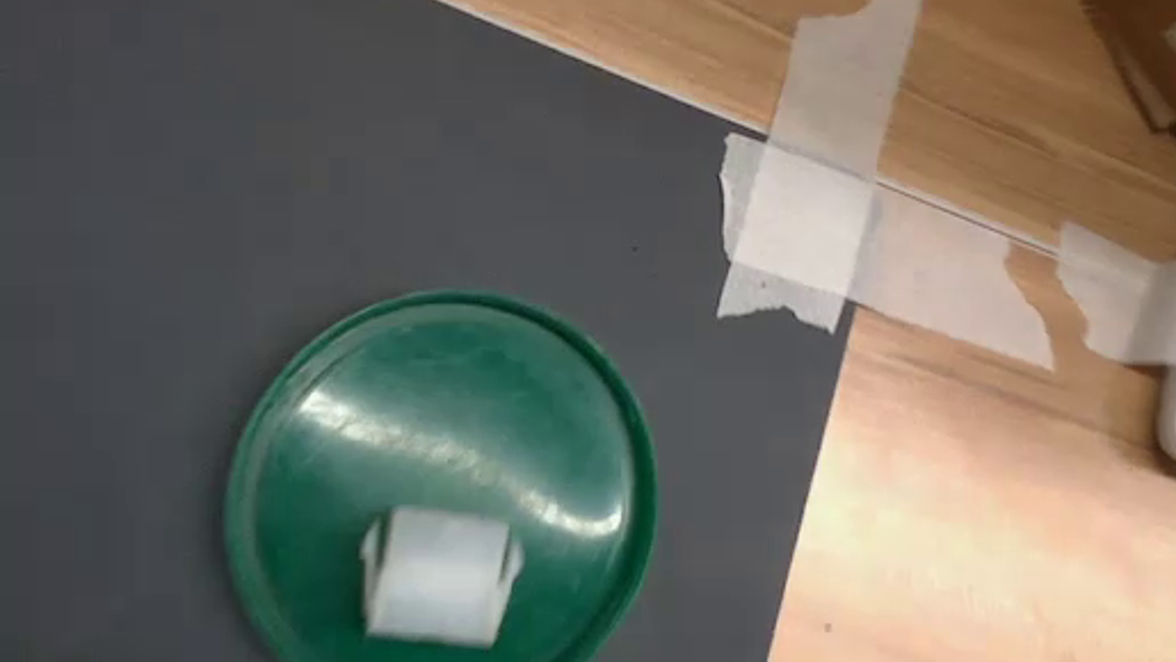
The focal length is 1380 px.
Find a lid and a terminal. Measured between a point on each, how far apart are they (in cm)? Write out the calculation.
Lid: pixel (441, 498), depth ≈ 29.2 cm
Terminal: pixel (432, 571), depth ≈ 27.5 cm
Difference across the image ≈ 1.2 cm
Depth difference = 29.2 - 27.5 = 1.7 cm
Straight-line distance = √(difference across the image² + depth difference²) = √(1.2² + 1.7²) = 2.1 cm
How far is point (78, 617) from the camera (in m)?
0.268
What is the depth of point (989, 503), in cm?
34.7
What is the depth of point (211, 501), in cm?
28.0
